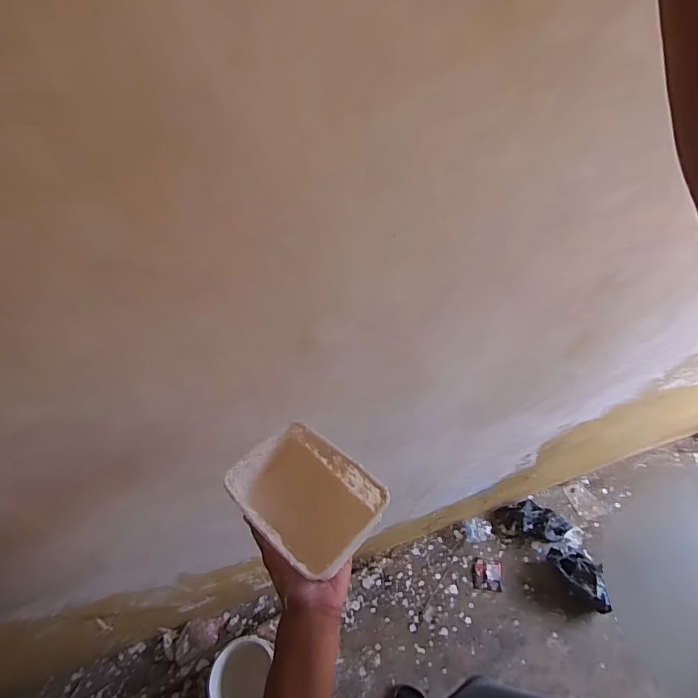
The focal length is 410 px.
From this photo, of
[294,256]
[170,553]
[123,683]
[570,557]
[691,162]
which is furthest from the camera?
[570,557]

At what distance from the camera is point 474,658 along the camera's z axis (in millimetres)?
1201

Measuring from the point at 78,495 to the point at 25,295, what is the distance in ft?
1.296

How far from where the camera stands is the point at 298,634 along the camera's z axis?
1.331ft

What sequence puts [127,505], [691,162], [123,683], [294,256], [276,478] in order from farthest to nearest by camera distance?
[123,683]
[127,505]
[276,478]
[294,256]
[691,162]

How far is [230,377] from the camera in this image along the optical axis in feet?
1.939

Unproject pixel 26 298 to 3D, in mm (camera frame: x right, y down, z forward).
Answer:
(-317, -50, 406)

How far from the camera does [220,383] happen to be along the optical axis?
591mm

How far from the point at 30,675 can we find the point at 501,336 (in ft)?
5.477

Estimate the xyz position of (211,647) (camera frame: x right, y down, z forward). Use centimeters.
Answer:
(-41.2, 89.3, 123.6)

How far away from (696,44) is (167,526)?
3.005 feet

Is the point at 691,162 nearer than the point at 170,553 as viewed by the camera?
Yes

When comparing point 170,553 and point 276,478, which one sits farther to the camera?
point 170,553

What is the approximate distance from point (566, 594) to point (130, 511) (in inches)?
51.34

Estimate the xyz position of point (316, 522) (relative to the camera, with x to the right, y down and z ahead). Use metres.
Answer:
(-0.039, 0.210, 0.500)

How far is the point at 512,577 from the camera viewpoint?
1.333 m

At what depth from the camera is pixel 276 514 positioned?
0.492 meters

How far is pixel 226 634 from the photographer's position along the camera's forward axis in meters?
1.271

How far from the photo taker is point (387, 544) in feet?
4.457

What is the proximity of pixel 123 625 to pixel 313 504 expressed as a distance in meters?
1.098

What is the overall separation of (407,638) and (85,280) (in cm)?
133.1

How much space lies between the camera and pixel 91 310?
45.9cm
